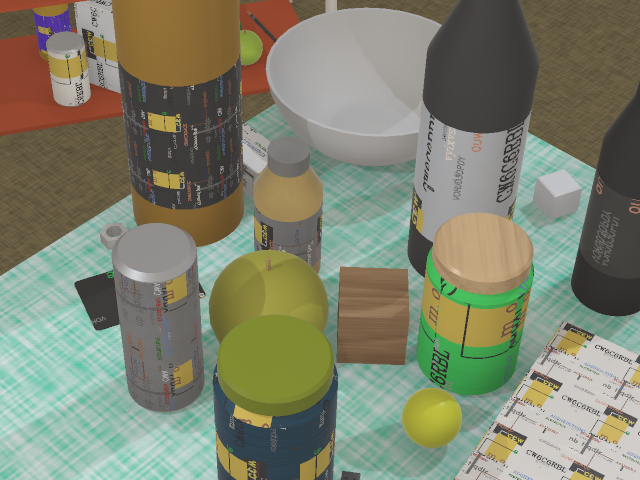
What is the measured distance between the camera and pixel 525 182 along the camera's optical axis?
1055mm

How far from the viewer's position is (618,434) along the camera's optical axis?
2.738ft

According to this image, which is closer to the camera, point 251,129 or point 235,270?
point 235,270

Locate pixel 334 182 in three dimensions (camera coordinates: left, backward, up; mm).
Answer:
(-12, -1049, 47)

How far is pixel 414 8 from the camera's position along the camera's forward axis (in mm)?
2555

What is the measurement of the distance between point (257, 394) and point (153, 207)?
0.308 m

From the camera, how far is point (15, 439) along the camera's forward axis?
0.853 metres

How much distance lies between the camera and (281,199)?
90.5 cm

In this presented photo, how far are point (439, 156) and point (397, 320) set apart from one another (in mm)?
118

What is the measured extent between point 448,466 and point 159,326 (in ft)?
0.698

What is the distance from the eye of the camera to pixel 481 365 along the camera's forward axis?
86.1 centimetres

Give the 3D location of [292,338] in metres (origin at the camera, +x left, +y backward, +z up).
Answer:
(0.016, -0.725, -0.056)

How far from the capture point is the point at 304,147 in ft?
2.962

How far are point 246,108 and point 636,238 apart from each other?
1479 mm

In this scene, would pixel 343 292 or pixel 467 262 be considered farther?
pixel 343 292

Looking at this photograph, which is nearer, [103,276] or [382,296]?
[382,296]

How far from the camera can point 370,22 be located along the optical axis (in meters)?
1.116
